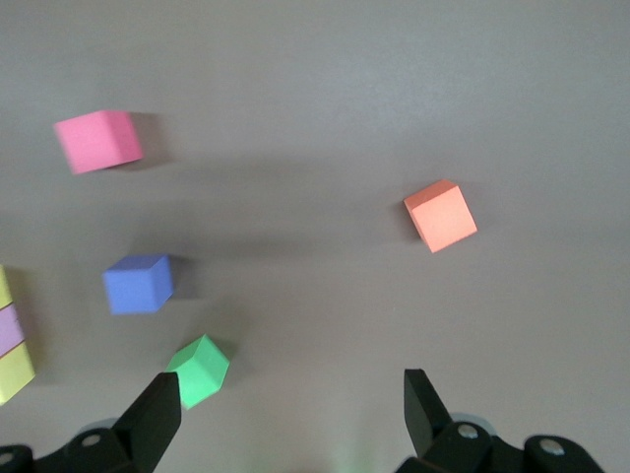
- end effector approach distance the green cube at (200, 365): 34 centimetres
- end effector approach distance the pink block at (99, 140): 29 centimetres
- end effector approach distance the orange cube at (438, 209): 29 centimetres
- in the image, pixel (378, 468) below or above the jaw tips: below
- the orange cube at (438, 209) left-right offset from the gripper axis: right 16 centimetres
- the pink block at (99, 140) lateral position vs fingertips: left 23 centimetres
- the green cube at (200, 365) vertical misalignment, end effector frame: down 15 centimetres
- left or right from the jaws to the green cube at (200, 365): left
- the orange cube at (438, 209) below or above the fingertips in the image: above
